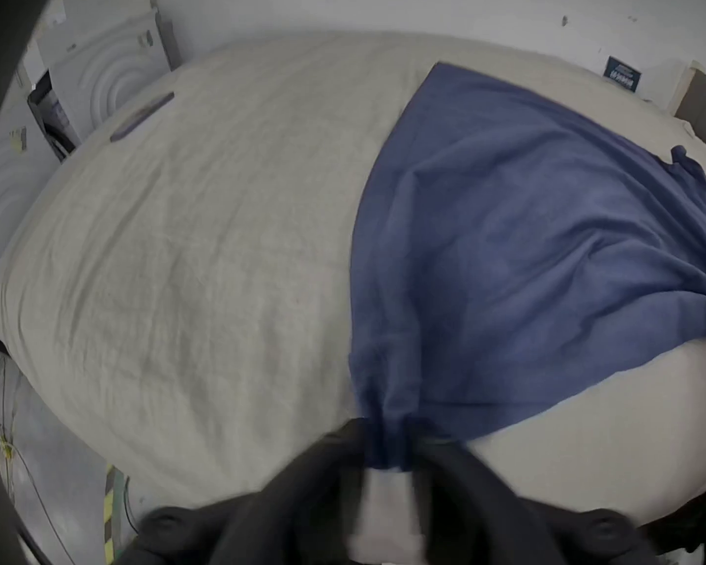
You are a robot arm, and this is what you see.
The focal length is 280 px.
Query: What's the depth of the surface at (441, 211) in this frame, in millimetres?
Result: 185 millimetres
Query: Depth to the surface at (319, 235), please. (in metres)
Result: 0.184 metres
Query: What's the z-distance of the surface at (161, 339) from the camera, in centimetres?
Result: 15.5 centimetres
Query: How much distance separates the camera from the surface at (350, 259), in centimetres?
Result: 17.2 centimetres
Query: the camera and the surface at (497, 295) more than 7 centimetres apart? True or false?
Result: true
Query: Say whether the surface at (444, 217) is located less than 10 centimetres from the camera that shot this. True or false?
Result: false
